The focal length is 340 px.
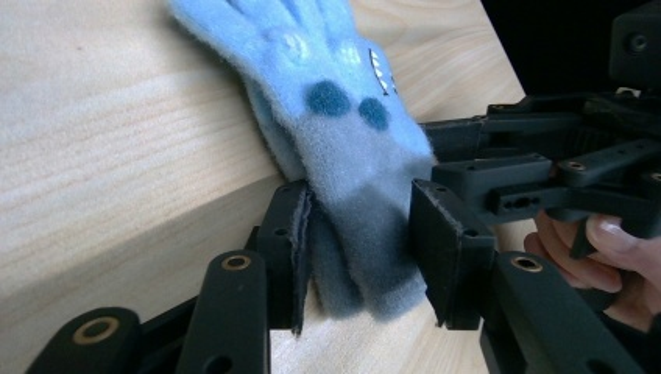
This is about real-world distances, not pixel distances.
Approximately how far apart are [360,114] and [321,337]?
2.86 inches

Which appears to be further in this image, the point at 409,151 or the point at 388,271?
the point at 409,151

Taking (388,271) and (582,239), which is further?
(582,239)

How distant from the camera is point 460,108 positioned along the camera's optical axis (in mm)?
234

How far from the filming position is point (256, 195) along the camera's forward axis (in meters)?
0.104

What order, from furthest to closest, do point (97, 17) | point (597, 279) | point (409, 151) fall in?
point (597, 279), point (409, 151), point (97, 17)

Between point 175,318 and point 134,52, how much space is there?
0.072m

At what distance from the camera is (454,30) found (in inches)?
10.87

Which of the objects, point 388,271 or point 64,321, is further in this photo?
point 388,271

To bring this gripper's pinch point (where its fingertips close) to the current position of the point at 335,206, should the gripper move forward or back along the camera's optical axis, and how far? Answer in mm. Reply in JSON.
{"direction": "back", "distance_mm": 18}

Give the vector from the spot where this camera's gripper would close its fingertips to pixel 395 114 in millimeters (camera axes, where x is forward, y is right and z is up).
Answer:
(13, 14, 33)

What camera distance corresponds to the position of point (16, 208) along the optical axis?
6.6 centimetres

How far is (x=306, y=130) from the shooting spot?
3.98 inches

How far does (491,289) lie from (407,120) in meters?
0.080

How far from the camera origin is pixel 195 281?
0.085 meters

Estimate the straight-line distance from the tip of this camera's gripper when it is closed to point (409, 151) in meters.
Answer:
0.028

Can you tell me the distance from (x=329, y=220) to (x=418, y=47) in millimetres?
169

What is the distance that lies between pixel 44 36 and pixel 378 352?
13.1 centimetres

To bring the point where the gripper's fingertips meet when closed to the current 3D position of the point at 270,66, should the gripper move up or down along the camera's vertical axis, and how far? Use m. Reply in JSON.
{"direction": "up", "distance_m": 0.043}

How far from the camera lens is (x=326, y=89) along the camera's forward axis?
0.354 feet

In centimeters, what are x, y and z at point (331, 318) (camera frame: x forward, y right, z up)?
(10.8, 0.1, -4.2)

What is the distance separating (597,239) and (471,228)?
88mm

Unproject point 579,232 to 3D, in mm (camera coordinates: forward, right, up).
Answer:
(131, 98, -18)

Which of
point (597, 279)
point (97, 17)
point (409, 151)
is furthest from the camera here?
point (597, 279)

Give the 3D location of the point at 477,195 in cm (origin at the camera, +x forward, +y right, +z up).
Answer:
(10.2, 4.5, -0.3)

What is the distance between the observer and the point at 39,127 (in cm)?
7.2

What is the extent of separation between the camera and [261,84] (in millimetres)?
101
